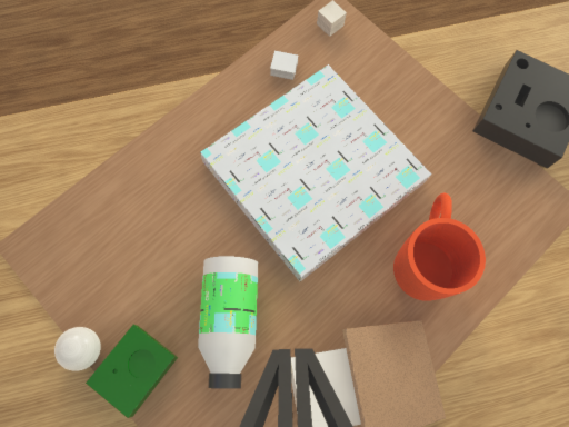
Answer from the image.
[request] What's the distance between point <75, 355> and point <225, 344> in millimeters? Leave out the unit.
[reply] 136
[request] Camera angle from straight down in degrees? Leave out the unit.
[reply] 18
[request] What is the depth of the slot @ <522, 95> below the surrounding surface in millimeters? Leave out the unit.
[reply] 17
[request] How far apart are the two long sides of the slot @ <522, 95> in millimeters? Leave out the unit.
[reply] 10
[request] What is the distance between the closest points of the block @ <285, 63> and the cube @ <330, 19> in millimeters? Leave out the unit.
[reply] 55
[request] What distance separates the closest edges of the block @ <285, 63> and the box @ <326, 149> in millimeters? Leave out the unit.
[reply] 20
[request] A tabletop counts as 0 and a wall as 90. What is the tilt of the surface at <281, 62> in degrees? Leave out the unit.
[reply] 0
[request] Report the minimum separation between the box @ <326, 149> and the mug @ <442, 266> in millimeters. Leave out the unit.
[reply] 24
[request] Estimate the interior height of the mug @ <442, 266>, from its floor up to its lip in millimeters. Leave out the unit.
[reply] 64
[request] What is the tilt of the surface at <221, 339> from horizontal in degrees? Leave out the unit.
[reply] 6
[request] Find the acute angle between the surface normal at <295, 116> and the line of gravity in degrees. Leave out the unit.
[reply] 0
